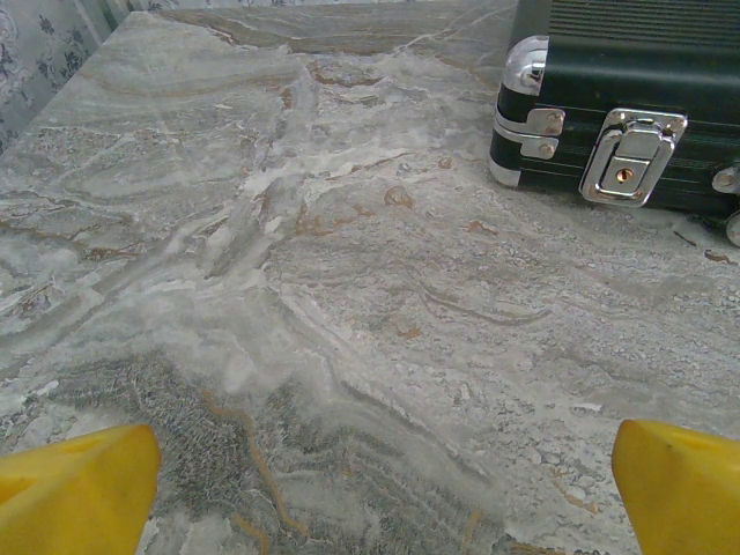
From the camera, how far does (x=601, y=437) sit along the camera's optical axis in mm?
146

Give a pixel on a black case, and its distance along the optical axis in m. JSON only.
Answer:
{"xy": [646, 104], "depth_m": 0.158}

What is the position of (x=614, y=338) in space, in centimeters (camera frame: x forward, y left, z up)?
(16.8, -8.9, -2.2)

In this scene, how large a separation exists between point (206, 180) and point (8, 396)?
0.418 feet

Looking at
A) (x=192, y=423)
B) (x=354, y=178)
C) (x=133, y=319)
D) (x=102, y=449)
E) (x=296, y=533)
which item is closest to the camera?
(x=102, y=449)

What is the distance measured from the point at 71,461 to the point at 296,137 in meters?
0.212

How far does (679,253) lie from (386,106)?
17.1cm

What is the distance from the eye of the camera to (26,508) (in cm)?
6.2

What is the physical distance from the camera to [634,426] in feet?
0.284

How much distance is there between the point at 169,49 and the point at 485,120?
0.242 meters

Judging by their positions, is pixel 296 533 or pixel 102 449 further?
pixel 296 533

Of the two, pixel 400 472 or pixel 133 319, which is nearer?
pixel 400 472

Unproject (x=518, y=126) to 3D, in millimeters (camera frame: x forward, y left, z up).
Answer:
(178, -56, 60)

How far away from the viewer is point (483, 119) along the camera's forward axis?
0.254 m

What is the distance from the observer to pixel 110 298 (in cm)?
19.4

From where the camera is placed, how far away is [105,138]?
10.57 inches

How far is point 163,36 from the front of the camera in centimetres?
34.7

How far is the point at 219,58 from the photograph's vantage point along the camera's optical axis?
1.045ft
